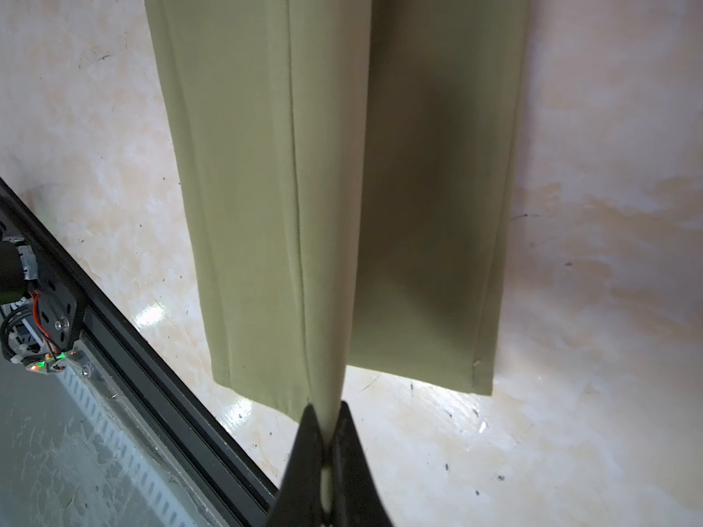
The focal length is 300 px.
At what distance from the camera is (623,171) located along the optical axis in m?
0.13

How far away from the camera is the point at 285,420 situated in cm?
20.9

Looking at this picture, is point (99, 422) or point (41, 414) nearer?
point (99, 422)

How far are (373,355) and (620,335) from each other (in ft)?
0.37

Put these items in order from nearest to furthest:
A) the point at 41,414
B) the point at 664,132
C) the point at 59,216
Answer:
the point at 664,132
the point at 59,216
the point at 41,414

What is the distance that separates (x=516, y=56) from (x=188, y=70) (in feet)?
0.63

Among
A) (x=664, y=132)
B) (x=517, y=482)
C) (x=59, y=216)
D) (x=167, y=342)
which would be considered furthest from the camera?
(x=59, y=216)

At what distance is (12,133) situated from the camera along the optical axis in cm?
30.9

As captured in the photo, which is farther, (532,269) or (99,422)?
(99,422)

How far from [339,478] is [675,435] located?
0.505 feet

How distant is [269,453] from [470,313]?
6.84 inches

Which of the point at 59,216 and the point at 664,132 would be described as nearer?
the point at 664,132

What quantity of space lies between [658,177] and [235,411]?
0.27 meters

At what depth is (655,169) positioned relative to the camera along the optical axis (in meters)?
0.13

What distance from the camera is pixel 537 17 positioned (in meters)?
0.13

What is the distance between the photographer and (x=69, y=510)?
34.1 centimetres

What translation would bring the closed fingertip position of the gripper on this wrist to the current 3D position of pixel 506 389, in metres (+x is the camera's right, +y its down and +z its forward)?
(0.083, 0.010, 0.059)

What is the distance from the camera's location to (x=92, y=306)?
286 mm

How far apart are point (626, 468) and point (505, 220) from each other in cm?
11.4

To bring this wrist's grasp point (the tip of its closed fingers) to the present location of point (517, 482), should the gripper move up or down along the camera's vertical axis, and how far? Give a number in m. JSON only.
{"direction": "down", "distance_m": 0.055}

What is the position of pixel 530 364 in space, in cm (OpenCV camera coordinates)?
(8.5, 4.5, 15.0)

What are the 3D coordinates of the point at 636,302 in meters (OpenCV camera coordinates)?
(0.119, 0.015, 0.134)

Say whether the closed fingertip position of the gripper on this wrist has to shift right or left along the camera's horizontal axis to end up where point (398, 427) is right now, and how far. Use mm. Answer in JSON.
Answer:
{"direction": "right", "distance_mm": 34}

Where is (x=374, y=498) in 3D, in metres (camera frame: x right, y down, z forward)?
(0.004, 0.045, 0.062)

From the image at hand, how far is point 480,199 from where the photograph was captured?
14.4cm

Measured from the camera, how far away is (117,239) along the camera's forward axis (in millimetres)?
258

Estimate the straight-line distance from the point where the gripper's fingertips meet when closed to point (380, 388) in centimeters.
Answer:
8.9
